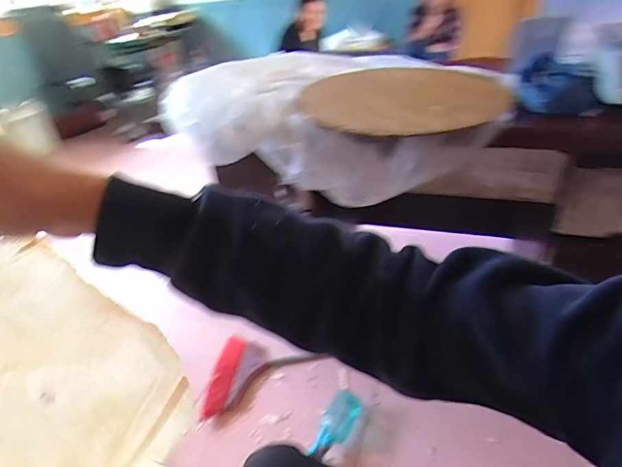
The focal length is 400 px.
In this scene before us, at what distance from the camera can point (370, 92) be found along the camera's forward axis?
0.908 m

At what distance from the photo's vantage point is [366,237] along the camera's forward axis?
31.9 centimetres

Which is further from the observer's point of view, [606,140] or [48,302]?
[606,140]

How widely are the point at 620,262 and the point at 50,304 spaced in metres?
1.031

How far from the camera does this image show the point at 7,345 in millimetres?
285

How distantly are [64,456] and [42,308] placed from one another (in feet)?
0.367

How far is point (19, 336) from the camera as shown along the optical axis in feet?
0.953

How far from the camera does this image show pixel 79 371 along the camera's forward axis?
0.319 m

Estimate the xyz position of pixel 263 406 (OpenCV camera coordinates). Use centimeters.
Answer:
(-13.4, 49.2, 113.0)

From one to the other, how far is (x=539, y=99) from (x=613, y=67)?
13.2 cm

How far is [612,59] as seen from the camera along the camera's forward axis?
737mm

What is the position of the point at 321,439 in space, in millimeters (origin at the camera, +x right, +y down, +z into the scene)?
(27, 523, 1012)

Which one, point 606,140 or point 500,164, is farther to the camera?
point 500,164

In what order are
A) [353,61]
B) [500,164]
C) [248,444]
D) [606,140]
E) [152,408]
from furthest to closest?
[353,61]
[248,444]
[500,164]
[606,140]
[152,408]

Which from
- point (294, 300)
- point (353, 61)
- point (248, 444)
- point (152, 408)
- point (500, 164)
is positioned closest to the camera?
point (294, 300)

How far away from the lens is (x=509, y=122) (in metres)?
0.758

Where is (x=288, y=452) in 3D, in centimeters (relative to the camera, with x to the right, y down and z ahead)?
(-3.2, 31.0, 56.2)

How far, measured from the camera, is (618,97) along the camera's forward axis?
651 mm

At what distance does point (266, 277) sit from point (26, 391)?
19.4cm

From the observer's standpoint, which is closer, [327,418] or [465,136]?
[465,136]

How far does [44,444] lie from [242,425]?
2.975 ft

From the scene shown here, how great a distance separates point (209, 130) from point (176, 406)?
2.161 ft

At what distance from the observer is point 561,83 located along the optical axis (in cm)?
75.0
